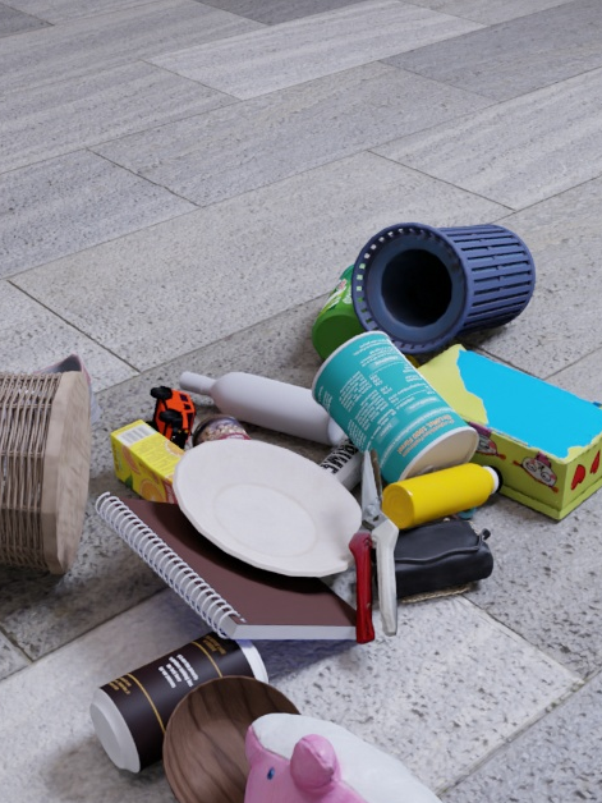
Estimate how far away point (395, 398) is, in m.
1.11
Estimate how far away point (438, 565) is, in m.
1.05
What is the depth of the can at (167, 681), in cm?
92.7
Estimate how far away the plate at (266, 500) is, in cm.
107.8
